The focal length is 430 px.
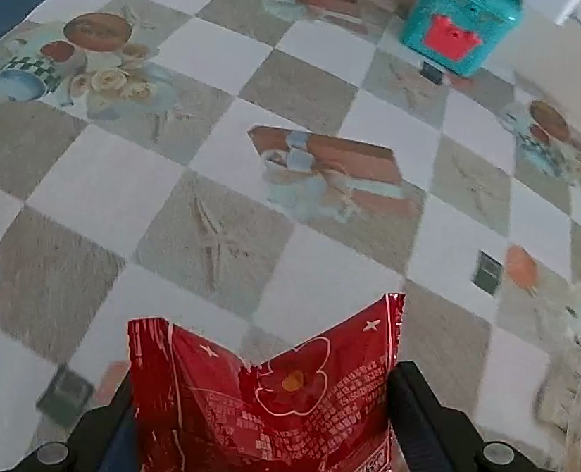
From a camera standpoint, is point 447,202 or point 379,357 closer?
point 379,357

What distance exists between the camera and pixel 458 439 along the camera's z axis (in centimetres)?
7.4

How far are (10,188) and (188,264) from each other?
0.357ft

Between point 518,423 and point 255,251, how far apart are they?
18.6cm

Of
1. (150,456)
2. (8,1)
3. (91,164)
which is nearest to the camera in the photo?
(150,456)

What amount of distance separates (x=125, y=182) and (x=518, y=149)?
0.975 ft

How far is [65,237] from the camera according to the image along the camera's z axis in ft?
0.64

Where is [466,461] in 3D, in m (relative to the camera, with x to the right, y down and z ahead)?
(0.033, 0.041, 0.068)

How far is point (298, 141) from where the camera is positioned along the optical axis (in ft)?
0.84

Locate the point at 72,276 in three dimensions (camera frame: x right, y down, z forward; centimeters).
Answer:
(-10.4, 1.9, 18.9)

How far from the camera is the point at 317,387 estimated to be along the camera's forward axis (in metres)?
0.10

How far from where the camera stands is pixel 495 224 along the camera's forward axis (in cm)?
27.2

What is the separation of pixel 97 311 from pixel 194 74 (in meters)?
0.16

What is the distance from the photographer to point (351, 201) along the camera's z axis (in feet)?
0.81

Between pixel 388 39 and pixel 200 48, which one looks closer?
pixel 200 48

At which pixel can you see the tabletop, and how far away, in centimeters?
(146, 169), 22.3 centimeters

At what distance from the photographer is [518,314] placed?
0.25 metres

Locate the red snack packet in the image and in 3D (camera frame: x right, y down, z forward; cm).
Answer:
(265, 430), at (-0.5, 4.3, 8.9)

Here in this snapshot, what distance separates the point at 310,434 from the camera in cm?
9.0
